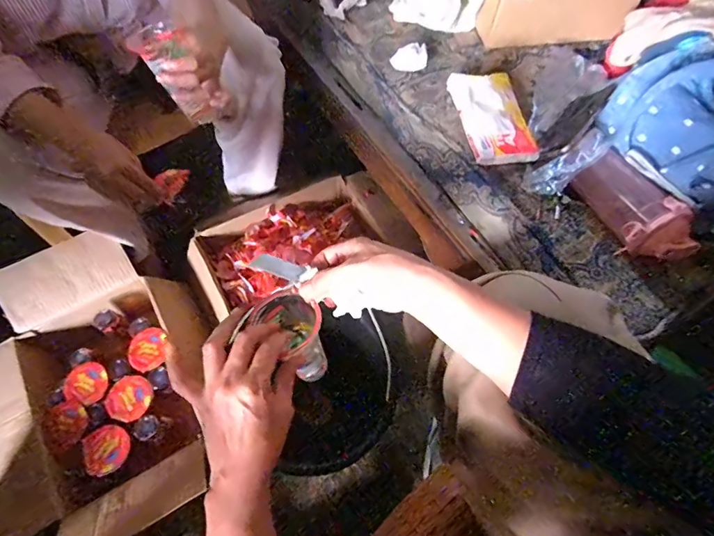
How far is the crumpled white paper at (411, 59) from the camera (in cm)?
74.8
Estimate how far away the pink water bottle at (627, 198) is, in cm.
59.6
